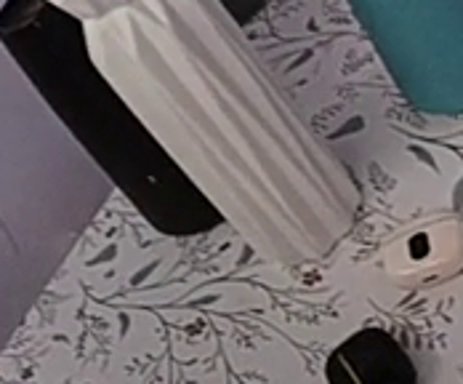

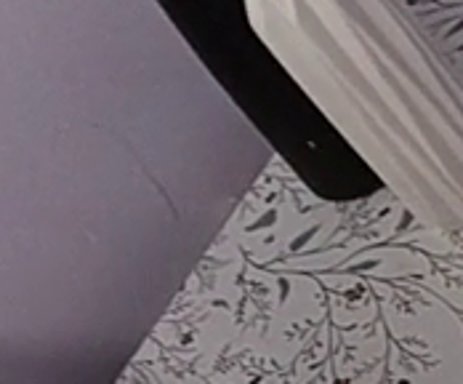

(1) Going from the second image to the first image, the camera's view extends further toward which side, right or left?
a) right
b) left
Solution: a
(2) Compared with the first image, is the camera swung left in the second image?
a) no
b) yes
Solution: b
